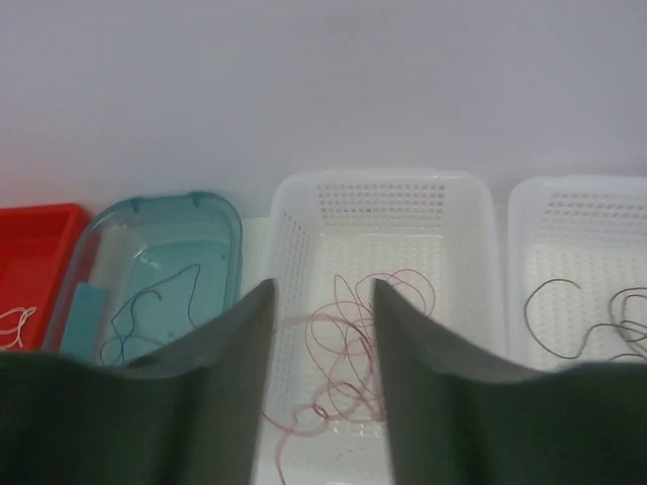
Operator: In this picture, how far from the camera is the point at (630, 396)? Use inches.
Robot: 1.2 inches
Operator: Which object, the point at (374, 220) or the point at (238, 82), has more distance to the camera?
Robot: the point at (374, 220)
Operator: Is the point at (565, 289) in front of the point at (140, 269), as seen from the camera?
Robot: yes
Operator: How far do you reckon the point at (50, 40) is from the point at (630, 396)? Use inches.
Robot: 18.5 inches
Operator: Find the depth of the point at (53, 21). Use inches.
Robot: 13.3 inches
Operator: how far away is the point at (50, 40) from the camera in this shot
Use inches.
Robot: 14.0 inches
